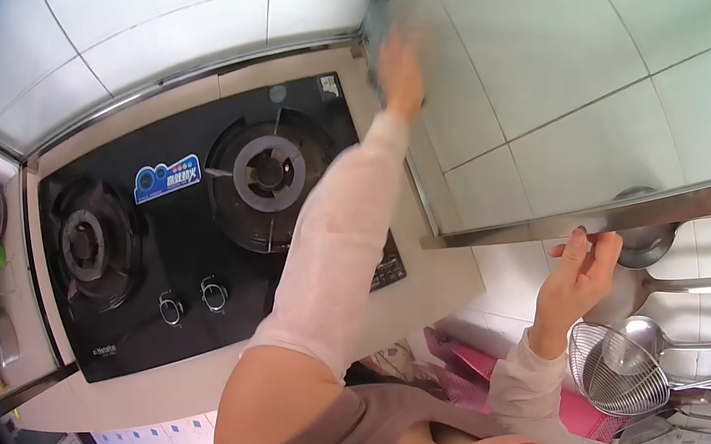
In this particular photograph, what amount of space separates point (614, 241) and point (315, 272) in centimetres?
29.1

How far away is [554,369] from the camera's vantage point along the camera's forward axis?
0.890ft

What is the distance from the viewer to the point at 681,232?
0.18m

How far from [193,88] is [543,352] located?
72.3 centimetres

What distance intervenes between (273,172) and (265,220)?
7.9 centimetres

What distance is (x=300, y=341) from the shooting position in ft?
0.74

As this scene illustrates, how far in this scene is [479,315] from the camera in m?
0.63

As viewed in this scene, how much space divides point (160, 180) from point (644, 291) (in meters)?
0.74

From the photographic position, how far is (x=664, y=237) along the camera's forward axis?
7.92 inches

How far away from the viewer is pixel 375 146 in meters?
0.39

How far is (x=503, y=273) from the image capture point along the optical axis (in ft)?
1.97

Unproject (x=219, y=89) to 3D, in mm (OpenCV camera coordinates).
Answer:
(-276, -246, 516)

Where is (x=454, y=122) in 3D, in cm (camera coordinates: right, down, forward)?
(15.4, -15.9, 45.0)

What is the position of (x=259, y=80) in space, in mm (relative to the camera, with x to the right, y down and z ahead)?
(-196, -266, 529)

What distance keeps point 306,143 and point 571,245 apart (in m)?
0.43

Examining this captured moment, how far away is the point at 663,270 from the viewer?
209mm

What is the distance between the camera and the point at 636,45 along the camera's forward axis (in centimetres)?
16.9
